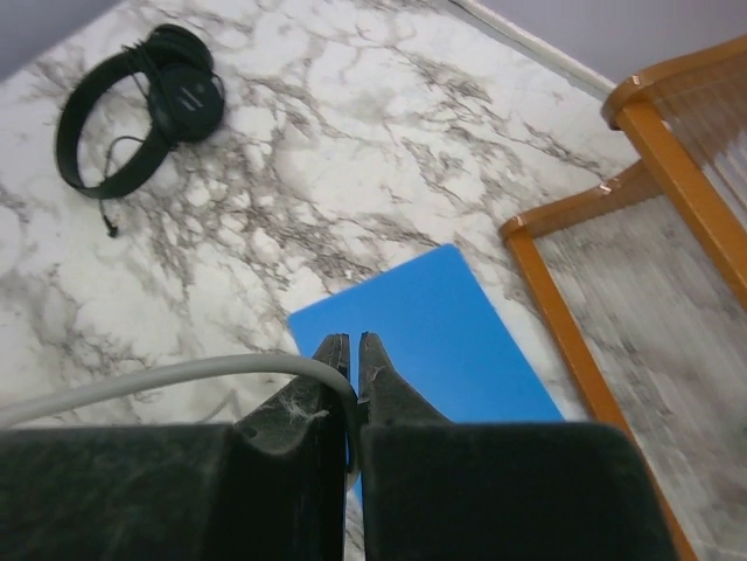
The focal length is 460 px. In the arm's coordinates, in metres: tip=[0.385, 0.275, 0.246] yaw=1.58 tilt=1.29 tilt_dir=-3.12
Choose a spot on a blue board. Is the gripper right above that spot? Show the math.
Blue board: at (447, 341)
Where the gripper would land: (388, 428)
Gap right in the picture ≈ 0.050 m
Gap up in the picture ≈ 0.066 m
Picture right, in the arm's axes = (cos(yaw), sin(yaw)) = (cos(1.58), sin(1.58)) = (-0.009, 1.000)
Picture up, in the arm's axes = (-sin(yaw), cos(yaw)) = (-1.000, -0.009)
Move = gap right × picture right + gap up × picture up = 0.050 × (-0.009, 1.000) + 0.066 × (-1.000, -0.009) = (-0.066, 0.049) m
Goal = tip + move = (0.385, 0.275) + (-0.066, 0.049) = (0.319, 0.324) m
Length of the move = √((-0.066)² + 0.049²) = 0.082 m
Lined up (within 0.02 m)? 0.082 ≥ 0.02, so no
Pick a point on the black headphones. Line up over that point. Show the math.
Black headphones: at (184, 96)
Where the gripper would land: (388, 428)
Gap right in the picture ≈ -0.185 m
Gap up in the picture ≈ 0.298 m
Picture right, in the arm's axes = (cos(yaw), sin(yaw)) = (cos(1.58), sin(1.58)) = (-0.009, 1.000)
Picture up, in the arm's axes = (-sin(yaw), cos(yaw)) = (-1.000, -0.009)
Move = gap right × picture right + gap up × picture up = -0.185 × (-0.009, 1.000) + 0.298 × (-1.000, -0.009) = (-0.296, -0.188) m
Goal = tip + move = (0.385, 0.275) + (-0.296, -0.188) = (0.089, 0.087) m
Length of the move = √((-0.296)² + (-0.188)²) = 0.351 m
Lined up already (within 0.02 m)? 0.351 ≥ 0.02, so no
